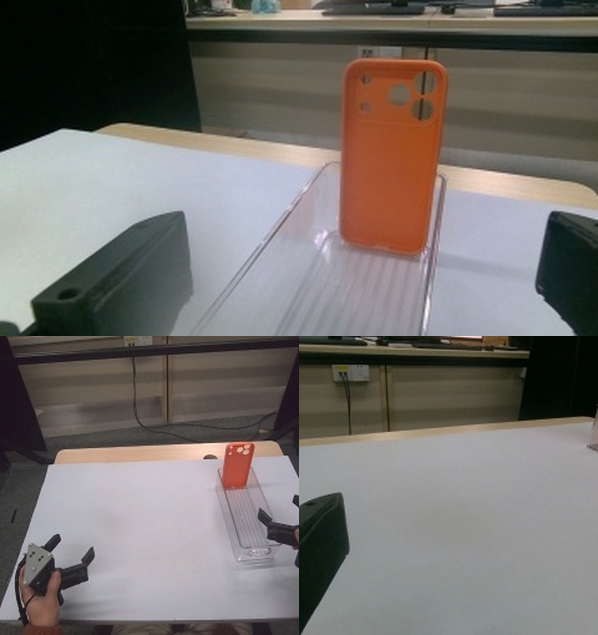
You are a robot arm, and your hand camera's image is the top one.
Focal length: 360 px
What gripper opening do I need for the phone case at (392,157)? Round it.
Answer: 0.07 m
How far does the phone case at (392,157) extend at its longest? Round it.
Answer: 0.15 m
